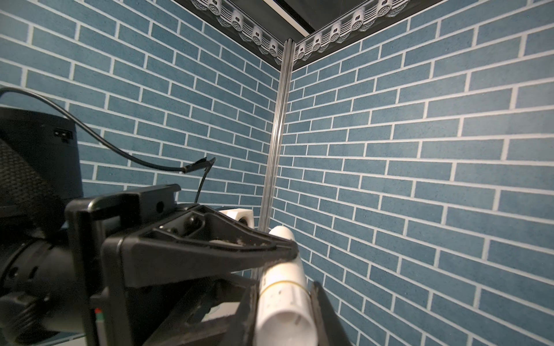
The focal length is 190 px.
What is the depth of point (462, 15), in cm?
40.2
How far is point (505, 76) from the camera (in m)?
0.348
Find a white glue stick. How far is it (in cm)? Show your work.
Location: (285, 326)
Endpoints: (258, 300), (310, 300)
Span in pixels = 310 - 258 = 52 px
Physical span ≈ 2.1 cm
Distance = focal length * physical span / span in pixels = 190 * 2.1 / 52 = 7.7 cm
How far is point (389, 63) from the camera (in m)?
0.507
